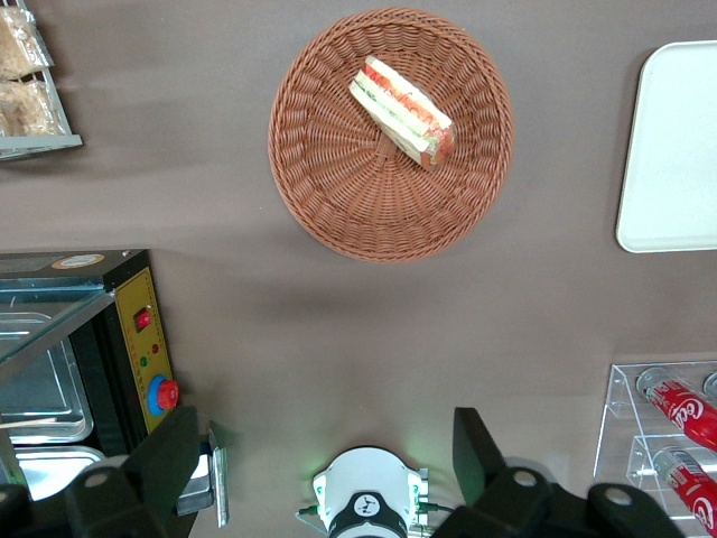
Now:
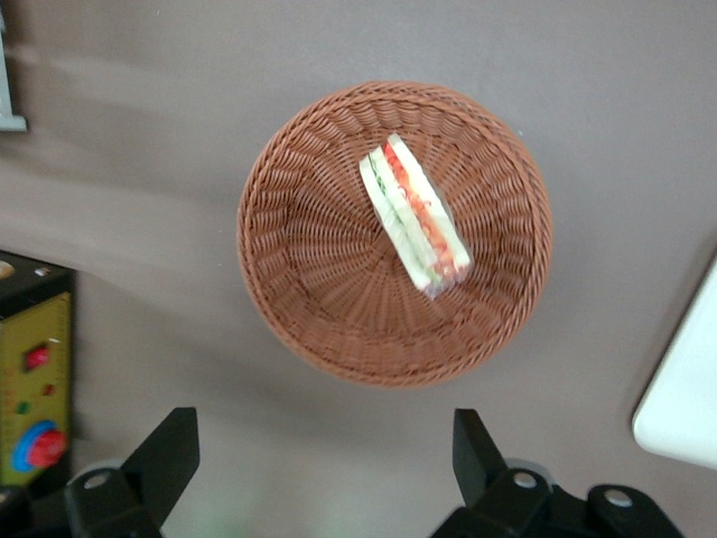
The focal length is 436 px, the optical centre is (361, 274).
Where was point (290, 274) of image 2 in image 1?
[319, 195]
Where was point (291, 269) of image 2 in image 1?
[318, 191]
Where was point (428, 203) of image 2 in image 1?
[410, 93]
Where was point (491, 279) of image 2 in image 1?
[473, 152]
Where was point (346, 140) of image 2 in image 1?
[333, 75]
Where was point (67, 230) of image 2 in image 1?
[133, 218]
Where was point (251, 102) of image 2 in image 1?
[251, 68]
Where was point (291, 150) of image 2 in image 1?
[296, 92]
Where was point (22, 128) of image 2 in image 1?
[79, 143]
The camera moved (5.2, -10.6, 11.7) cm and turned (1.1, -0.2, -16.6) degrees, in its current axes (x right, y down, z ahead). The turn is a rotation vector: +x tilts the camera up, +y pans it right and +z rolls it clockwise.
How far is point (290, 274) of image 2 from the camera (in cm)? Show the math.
Match in image 1: (319, 195)
Lens distortion: small
Corrected for the turn = (319, 195) rotated by (-1.1, 0.2, 16.6) degrees = (344, 195)
Parallax in y = 195 - 274 = -79 px
Pixels from centre = 195 - 274 = -79 px
Depth = (focal length * move down - pixels from centre * move ahead) / parallax = (436 * (-10.6) - (-79) * 11.7) / (-79) = (-4621.6 - (-924.3)) / (-79) = -3697.3 / (-79) = 46.8 cm
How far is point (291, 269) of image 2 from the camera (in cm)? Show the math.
Match in image 1: (318, 191)
Lens distortion: small
Corrected for the turn = (318, 191) rotated by (-1.1, 0.2, 16.6) degrees = (344, 191)
Parallax in y = 191 - 269 = -78 px
Pixels from centre = 191 - 274 = -83 px
Depth = (focal length * move down - pixels from centre * move ahead) / parallax = (436 * (-10.6) - (-83) * 11.7) / (-78) = (-4621.6 - (-971.1)) / (-78) = -3650.5 / (-78) = 46.8 cm
